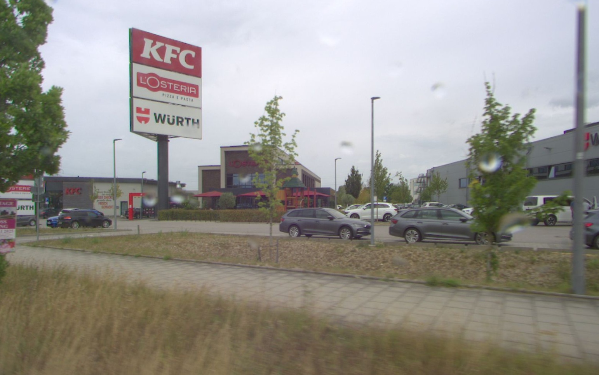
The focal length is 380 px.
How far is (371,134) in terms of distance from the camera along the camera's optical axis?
16.1 meters

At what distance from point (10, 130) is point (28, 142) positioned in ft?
0.93

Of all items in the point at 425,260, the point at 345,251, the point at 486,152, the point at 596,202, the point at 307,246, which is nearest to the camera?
the point at 486,152

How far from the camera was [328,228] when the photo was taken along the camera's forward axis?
702 inches

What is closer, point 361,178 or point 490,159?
point 490,159

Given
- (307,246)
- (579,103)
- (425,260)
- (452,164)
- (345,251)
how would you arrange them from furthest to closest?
(452,164), (307,246), (345,251), (425,260), (579,103)

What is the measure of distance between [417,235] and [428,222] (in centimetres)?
64

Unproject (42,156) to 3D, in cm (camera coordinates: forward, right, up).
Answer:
(596, -412, 47)

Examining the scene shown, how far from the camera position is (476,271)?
506 inches

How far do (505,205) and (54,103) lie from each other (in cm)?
967

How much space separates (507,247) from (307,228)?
8350 millimetres

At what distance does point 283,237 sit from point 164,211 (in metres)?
26.7

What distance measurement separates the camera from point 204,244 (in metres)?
16.8

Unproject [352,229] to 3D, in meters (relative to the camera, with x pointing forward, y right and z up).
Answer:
(17.37, 2.39, -1.84)

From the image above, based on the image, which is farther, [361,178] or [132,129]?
[361,178]

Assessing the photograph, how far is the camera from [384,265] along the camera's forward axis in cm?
1425

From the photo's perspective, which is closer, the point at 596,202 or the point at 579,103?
the point at 579,103

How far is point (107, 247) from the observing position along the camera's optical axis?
1287 cm

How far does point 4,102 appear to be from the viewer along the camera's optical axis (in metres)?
6.15

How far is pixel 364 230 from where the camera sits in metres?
17.4

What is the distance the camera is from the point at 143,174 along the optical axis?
5115 centimetres

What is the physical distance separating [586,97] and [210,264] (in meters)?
7.80

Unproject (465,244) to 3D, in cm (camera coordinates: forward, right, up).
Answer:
(1596, 681, -229)
